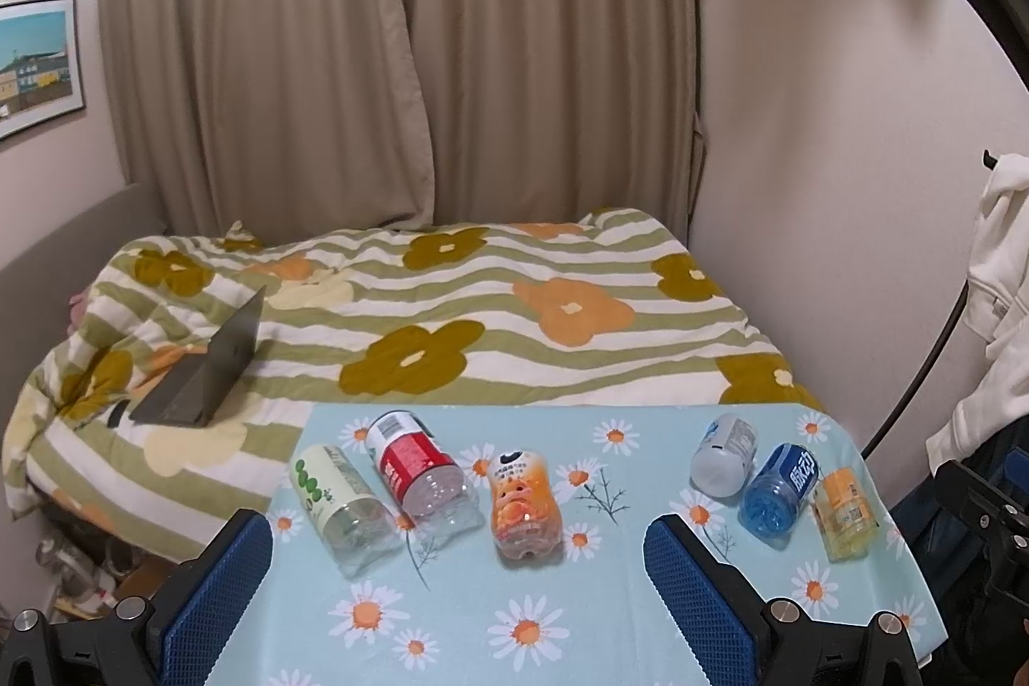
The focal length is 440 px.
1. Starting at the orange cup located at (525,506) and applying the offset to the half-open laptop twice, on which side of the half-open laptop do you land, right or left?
Left
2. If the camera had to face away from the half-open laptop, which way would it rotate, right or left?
Right
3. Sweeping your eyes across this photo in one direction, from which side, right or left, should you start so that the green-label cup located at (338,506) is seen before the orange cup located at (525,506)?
Left
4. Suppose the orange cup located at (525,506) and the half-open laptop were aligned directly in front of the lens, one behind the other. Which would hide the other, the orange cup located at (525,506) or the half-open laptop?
The orange cup
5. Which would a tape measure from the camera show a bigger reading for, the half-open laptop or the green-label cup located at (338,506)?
The half-open laptop
